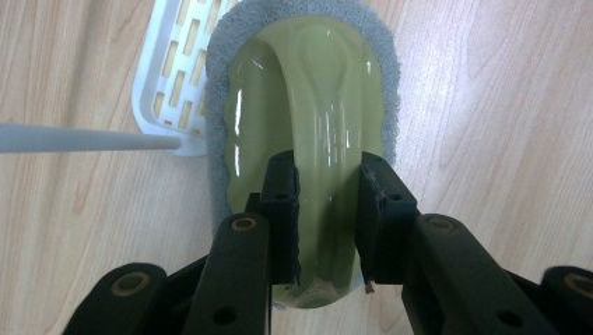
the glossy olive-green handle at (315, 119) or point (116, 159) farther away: point (116, 159)
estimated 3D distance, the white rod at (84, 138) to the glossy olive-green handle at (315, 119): 74 millimeters
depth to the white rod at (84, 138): 96 millimeters
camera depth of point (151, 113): 180 millimeters
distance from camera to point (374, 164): 96 millimeters
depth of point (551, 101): 187 millimeters
